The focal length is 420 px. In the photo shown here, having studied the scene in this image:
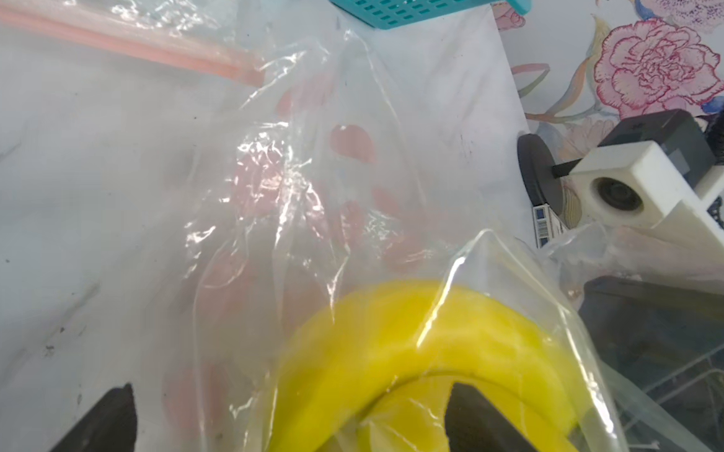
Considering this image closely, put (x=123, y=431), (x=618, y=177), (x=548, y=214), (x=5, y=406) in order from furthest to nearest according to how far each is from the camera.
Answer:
1. (x=548, y=214)
2. (x=618, y=177)
3. (x=5, y=406)
4. (x=123, y=431)

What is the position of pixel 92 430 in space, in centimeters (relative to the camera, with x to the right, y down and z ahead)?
(-5.1, 3.6, 7.6)

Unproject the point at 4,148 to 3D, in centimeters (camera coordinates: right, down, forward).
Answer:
(-11.4, -2.2, 11.5)

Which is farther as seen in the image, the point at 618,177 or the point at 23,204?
the point at 618,177

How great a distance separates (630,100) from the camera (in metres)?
0.665

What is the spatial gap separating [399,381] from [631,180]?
0.135 metres

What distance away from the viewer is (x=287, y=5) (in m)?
0.252

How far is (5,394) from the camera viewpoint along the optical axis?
0.112 m

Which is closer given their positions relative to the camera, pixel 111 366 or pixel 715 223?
pixel 111 366

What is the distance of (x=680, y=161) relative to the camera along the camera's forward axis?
20.5 centimetres

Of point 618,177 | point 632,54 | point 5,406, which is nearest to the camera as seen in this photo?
point 5,406

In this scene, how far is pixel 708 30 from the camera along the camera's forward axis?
1.995ft

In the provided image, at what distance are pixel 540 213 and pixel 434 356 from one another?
0.470 meters

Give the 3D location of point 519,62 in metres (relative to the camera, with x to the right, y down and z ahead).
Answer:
(0.256, -0.260, 0.728)

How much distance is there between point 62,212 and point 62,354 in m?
0.043

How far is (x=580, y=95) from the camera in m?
0.694

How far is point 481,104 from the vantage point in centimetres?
51.3

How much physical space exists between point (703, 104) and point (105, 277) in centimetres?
74.8

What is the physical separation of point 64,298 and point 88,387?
1.12 inches

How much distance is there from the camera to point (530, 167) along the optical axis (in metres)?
0.575

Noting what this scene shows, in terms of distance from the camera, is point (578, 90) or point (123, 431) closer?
point (123, 431)

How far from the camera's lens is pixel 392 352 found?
0.459 feet
